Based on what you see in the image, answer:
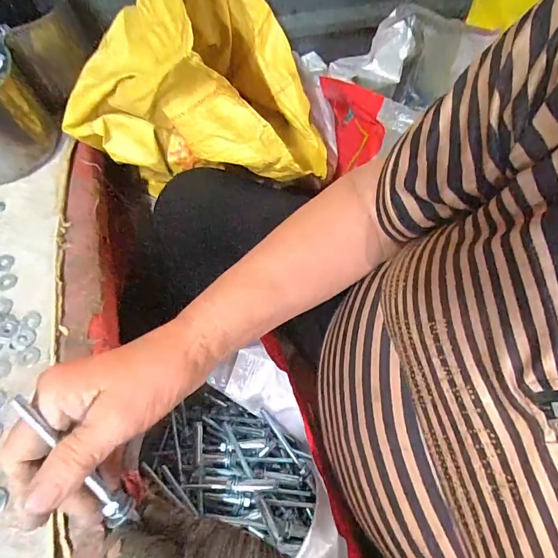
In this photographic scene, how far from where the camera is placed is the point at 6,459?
0.23 meters

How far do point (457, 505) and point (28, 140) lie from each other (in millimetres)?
528

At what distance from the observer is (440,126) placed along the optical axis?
0.779ft

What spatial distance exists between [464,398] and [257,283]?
15.7 centimetres

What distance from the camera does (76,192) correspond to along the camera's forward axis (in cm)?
44.0

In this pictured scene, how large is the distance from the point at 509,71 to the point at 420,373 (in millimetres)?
168

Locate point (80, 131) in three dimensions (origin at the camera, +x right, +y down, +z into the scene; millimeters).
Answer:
(-228, -172, 452)

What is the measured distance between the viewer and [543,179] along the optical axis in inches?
6.50

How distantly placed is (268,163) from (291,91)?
6.74 inches

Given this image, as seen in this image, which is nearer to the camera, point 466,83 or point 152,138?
point 466,83

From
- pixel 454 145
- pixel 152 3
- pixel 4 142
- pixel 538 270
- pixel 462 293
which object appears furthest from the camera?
pixel 4 142

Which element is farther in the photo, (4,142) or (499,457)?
(4,142)

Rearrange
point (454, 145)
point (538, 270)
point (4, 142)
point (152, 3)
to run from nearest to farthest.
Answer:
point (538, 270)
point (454, 145)
point (152, 3)
point (4, 142)

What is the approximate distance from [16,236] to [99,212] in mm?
83

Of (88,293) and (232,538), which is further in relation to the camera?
(88,293)

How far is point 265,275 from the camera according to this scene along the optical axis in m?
0.29

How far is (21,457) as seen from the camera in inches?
8.82

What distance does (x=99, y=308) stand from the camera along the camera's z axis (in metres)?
0.38

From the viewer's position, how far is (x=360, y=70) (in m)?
0.66

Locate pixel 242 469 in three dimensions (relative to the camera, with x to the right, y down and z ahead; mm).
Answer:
(-41, 230, 458)

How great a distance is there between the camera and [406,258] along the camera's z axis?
10.00 inches

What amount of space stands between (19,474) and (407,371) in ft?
0.76

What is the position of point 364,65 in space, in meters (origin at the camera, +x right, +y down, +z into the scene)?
(0.160, -0.392, 0.672)
